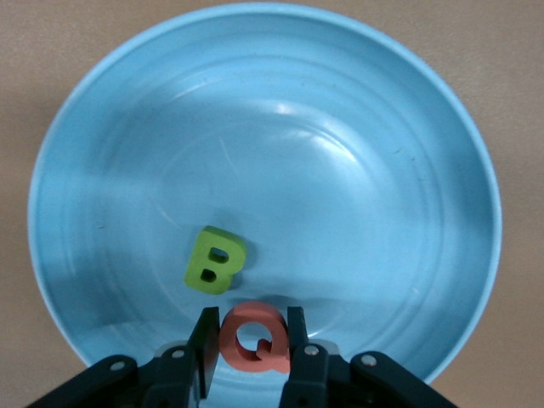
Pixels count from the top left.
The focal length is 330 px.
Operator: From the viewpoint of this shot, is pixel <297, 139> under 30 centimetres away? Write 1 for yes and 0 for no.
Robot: 1
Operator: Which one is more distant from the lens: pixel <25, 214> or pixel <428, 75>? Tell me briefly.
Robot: I'd go with pixel <25, 214>.
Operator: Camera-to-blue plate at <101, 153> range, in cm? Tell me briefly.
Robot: I'd estimate 13.7 centimetres.
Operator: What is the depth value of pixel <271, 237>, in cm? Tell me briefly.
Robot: Approximately 15.8 centimetres.
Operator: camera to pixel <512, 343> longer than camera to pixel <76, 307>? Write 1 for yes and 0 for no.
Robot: 1
